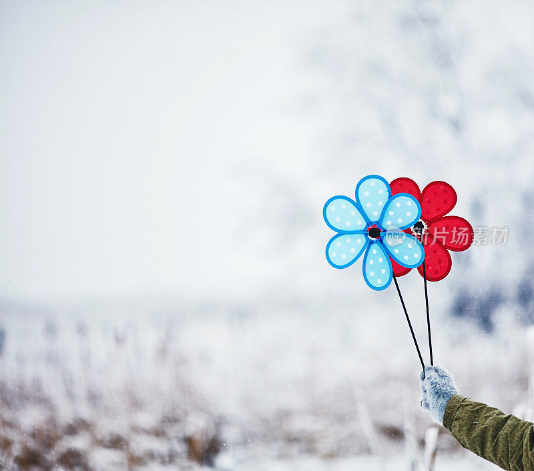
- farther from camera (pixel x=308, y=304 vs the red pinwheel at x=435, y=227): pixel x=308, y=304
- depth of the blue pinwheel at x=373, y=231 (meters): 1.2
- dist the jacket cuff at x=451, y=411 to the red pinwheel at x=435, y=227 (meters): 0.3
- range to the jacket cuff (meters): 1.1
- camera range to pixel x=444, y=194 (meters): 1.3
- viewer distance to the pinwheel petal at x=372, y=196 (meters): 1.2
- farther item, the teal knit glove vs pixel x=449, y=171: pixel x=449, y=171
